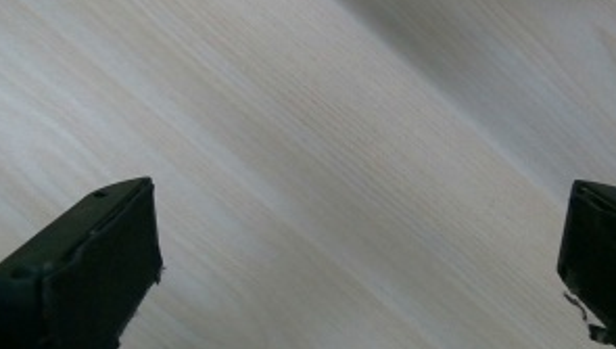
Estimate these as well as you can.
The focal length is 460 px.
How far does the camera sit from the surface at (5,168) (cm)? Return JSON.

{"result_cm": 19.1}

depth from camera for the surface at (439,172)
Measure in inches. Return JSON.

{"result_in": 7.7}

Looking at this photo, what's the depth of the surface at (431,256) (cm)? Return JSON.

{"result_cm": 19.9}

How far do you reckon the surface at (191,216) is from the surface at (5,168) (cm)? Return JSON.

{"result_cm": 7.9}

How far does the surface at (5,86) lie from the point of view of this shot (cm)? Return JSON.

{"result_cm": 18.8}

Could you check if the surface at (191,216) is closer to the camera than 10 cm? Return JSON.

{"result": false}

